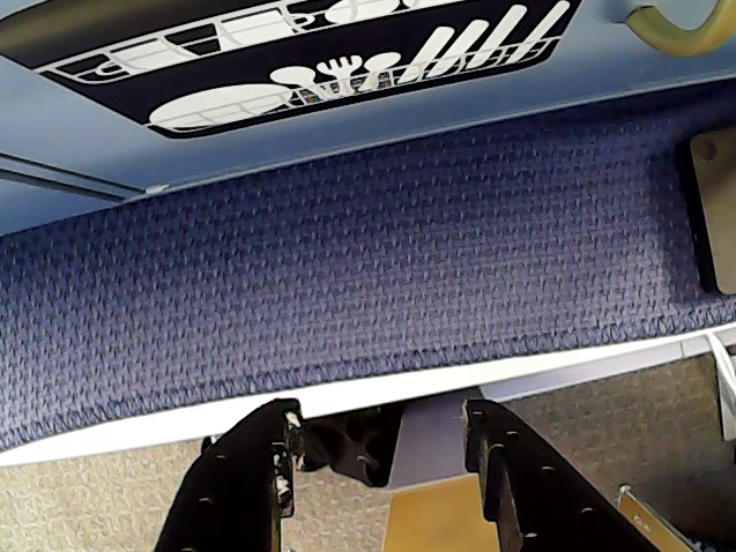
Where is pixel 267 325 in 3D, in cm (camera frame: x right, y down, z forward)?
(-4.1, 2.0, 30.8)

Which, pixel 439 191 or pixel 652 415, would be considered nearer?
pixel 439 191

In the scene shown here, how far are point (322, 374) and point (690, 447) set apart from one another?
0.739m

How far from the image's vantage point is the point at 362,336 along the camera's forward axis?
0.307 metres

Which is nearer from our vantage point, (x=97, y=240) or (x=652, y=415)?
(x=97, y=240)

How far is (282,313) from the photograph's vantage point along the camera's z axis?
307mm

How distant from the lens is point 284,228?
302 millimetres

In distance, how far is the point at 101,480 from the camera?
95.6cm

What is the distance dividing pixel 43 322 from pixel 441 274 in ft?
0.549

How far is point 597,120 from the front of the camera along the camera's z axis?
0.950 ft

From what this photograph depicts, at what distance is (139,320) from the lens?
0.311m

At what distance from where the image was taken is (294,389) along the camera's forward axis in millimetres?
312

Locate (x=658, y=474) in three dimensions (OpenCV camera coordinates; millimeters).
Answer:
(358, 246, 905)

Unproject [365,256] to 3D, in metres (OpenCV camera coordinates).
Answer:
(-0.001, -0.008, 0.302)

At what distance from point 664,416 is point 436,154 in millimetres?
717

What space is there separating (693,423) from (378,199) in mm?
742

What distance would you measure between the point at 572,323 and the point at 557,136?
75 mm

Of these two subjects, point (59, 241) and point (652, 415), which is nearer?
point (59, 241)

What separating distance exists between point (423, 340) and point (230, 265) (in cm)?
8.3

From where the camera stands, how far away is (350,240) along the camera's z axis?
0.989ft

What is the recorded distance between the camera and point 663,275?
0.978 feet
